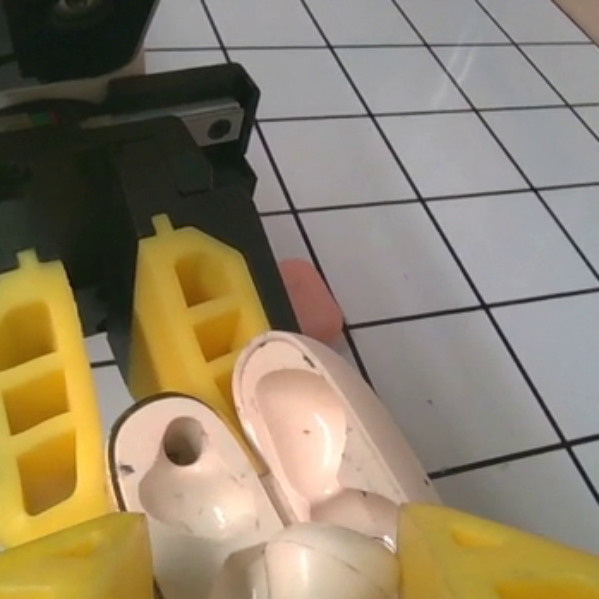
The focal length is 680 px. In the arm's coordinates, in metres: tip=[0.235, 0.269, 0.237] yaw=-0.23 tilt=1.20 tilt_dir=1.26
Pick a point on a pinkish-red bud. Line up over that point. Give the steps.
Pinkish-red bud: pixel (308, 296)
Spot straight below the gripper: (270, 543)
Error right in the picture: about 0.065 m
Error up in the picture: about 0.225 m
Picture right, in the arm's axes = (cos(yaw), sin(yaw)) = (cos(-0.23), sin(-0.23)) = (0.974, -0.228)
Picture up, in the arm's axes = (-sin(yaw), cos(yaw)) = (0.228, 0.974)
Move = error right * picture right + error up * picture up = 0.065 * (0.974, -0.228) + 0.225 * (0.228, 0.974) = (0.115, 0.204) m
Target = tip + move = (0.235, 0.269) + (0.115, 0.204) = (0.350, 0.473) m
Length of the move = sqrt(0.115^2 + 0.204^2) = 0.234 m
Lined up before the move (within 0.02 m)? 0.234 >= 0.02, so no
